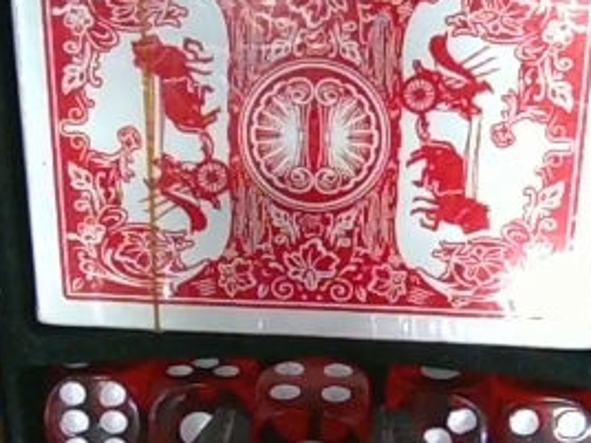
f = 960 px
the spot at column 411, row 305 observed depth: 149 millimetres
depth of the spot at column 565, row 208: 142 millimetres
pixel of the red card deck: column 318, row 115
